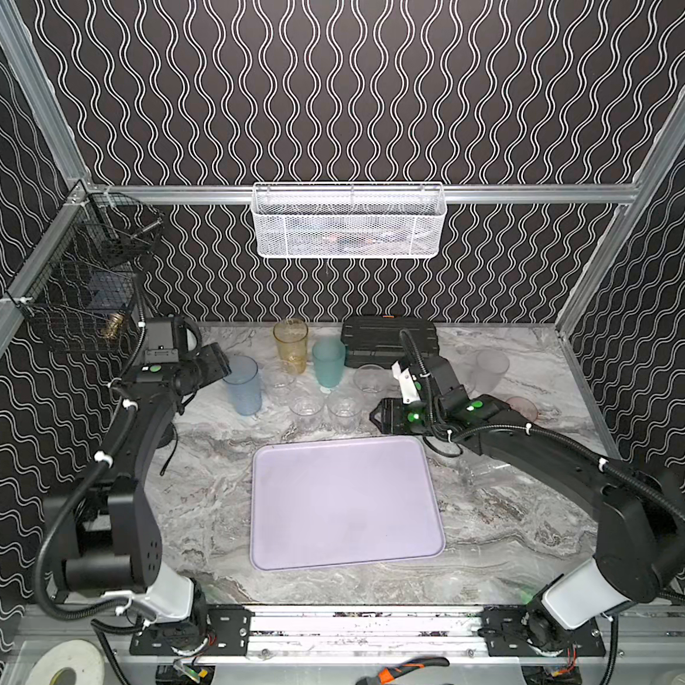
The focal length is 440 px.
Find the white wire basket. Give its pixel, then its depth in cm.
(334, 221), 61.5 cm
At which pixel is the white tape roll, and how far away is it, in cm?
(79, 656), 73.1 cm
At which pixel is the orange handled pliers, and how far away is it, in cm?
(382, 683), 70.1 cm
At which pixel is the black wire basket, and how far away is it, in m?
(81, 286), 0.952 m
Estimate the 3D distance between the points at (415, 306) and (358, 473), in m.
0.512
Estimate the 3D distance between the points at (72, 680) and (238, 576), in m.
0.294
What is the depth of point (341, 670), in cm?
73.0
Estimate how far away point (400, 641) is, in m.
0.751
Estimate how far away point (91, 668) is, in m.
0.715
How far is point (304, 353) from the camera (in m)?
1.065
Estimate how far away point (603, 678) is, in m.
0.698
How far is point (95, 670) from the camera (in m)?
0.715
